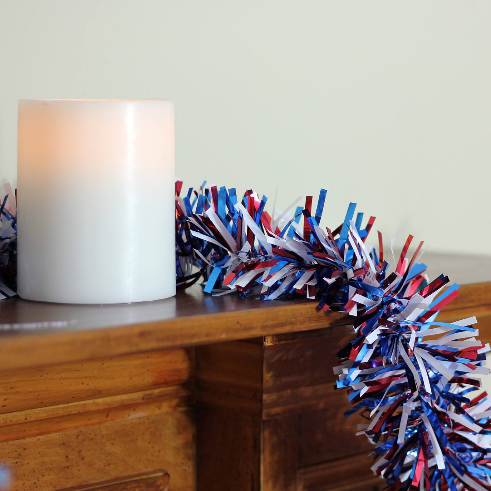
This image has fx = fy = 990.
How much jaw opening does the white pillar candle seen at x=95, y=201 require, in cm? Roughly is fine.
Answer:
Somewhere near 8 cm.
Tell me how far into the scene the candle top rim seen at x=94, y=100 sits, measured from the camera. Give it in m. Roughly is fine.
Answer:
It's roughly 0.49 m from the lens.
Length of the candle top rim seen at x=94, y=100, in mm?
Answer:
About 75 mm.
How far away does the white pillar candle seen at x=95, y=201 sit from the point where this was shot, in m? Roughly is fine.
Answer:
Roughly 0.49 m.
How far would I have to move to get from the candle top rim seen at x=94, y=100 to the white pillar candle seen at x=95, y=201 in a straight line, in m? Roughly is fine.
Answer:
My estimate is 0.05 m.
